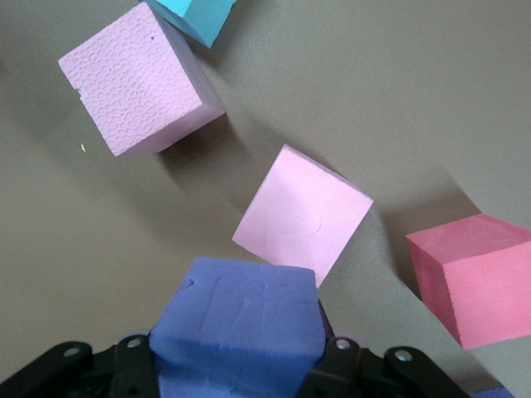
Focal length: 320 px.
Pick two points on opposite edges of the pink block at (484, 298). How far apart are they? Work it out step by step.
True size ≈ 8.3 cm
Endpoints: (464, 219), (495, 342)
Apparent size = √((495 - 464)² + (342 - 219)²) = 127 px
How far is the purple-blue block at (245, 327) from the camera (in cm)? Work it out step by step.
True size ≈ 6.0 cm
Endpoints: (153, 327), (323, 327)
Apparent size = 323 - 153 = 170 px
Depth = focal length · true size / apparent size = 320 · 6.0 / 170 = 11.3 cm
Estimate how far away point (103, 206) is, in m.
0.252
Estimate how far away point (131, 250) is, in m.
0.258
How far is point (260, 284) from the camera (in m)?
0.142
